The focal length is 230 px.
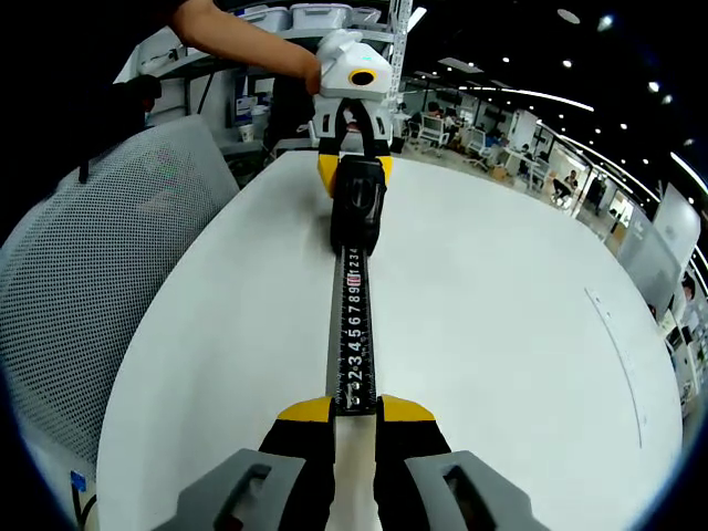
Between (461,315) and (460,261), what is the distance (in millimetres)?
78

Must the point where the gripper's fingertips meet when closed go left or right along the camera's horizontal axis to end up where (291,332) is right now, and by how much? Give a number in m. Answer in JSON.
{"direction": "left", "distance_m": 0.051}

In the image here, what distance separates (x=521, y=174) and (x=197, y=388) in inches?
215.03

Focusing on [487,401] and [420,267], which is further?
[420,267]

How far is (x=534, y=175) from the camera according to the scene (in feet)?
11.32

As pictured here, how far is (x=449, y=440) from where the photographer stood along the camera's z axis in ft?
0.38

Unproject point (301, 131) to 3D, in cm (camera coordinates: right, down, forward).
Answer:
(-28.2, -75.1, 97.4)

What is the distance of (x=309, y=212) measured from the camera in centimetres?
27.3

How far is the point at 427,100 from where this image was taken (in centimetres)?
405.7

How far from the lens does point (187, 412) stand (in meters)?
0.10

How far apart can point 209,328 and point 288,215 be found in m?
0.17

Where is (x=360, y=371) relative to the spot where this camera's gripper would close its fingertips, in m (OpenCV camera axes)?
(-0.003, -0.009, 0.006)

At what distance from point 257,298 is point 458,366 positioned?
0.16 metres

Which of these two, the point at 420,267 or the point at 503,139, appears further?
the point at 503,139

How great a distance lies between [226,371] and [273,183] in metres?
0.31

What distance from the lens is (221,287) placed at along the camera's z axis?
17.9 cm

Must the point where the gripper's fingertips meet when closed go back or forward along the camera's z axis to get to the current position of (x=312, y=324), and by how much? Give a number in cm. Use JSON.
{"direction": "forward", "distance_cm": 4.1}

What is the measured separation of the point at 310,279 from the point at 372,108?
0.21m

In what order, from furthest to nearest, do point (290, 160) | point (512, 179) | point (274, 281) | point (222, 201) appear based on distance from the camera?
point (512, 179) > point (290, 160) > point (222, 201) > point (274, 281)

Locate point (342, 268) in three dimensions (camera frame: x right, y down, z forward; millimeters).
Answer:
(-13, -11, 193)

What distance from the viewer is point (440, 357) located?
0.16m

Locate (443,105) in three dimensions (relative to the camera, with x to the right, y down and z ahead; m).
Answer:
(1.978, -4.083, 4.048)

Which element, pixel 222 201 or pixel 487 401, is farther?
pixel 222 201

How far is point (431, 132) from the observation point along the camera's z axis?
12.253ft

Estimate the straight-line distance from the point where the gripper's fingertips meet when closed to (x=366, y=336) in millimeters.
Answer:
35

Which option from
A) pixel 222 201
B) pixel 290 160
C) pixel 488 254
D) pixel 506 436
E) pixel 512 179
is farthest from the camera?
pixel 512 179

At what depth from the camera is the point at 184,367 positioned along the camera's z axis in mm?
123
